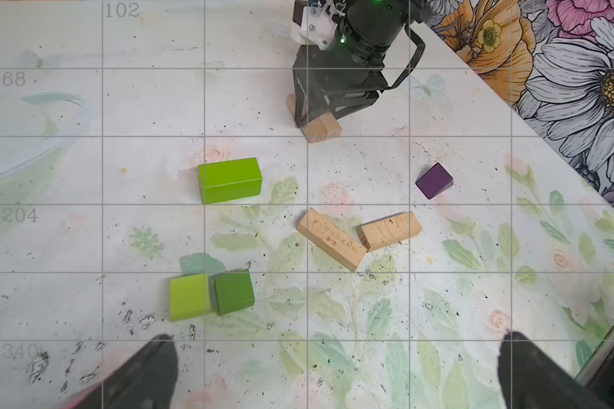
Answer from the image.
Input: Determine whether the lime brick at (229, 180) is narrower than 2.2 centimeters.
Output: No
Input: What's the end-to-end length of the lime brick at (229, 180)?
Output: 6.1 centimeters
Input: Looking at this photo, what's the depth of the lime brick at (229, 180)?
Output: 33.9 centimeters
